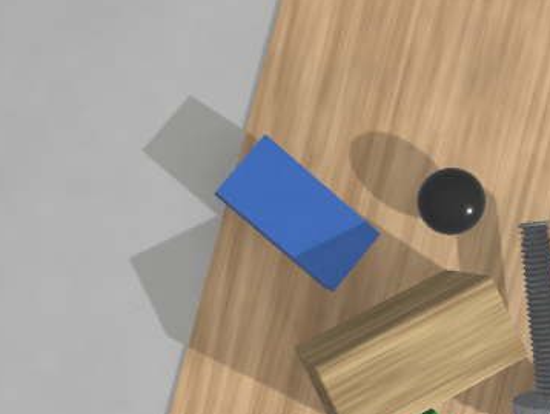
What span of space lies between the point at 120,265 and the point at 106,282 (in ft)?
0.041

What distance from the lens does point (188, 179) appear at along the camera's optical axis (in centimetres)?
42.8

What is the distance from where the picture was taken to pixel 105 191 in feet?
1.385

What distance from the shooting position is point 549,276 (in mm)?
419

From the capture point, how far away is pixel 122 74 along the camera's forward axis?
0.426 metres

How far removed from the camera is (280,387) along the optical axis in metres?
0.429

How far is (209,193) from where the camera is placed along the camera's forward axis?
0.430m

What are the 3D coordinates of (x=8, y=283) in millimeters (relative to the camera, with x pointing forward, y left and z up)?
(414, 152, -44)

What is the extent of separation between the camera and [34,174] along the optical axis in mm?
417

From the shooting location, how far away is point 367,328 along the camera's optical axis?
392 millimetres

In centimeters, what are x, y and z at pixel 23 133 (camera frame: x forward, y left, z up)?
(41.7, 14.3, 4.2)

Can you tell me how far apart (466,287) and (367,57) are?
0.153 meters

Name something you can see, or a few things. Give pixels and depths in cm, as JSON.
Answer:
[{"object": "block", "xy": [297, 213], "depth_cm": 40.5}, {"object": "ball", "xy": [450, 200], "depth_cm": 40.6}]
